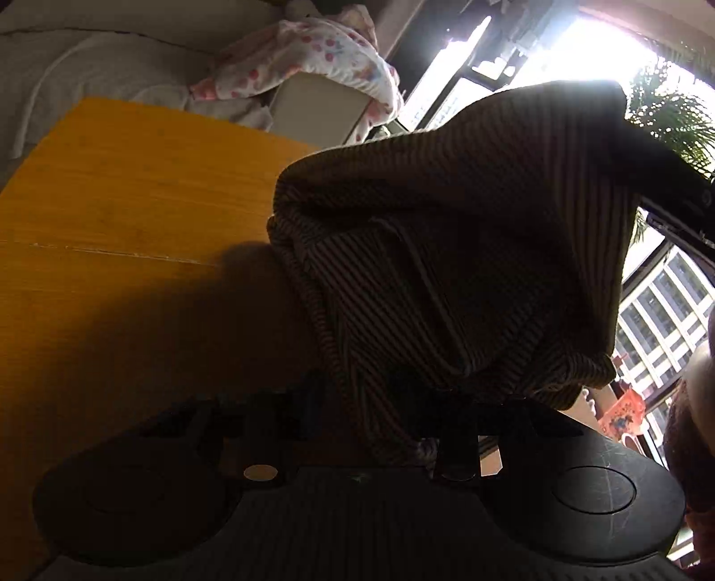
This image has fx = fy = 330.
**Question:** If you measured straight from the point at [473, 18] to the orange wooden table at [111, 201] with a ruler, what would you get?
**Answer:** Approx. 2807 millimetres

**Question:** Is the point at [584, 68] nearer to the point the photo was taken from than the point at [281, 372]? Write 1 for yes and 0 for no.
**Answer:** 0

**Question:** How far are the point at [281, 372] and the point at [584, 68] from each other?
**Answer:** Approx. 2793 millimetres

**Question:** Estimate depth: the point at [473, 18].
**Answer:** Approx. 1783 millimetres

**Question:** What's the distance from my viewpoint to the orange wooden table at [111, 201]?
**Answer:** Approx. 185 millimetres

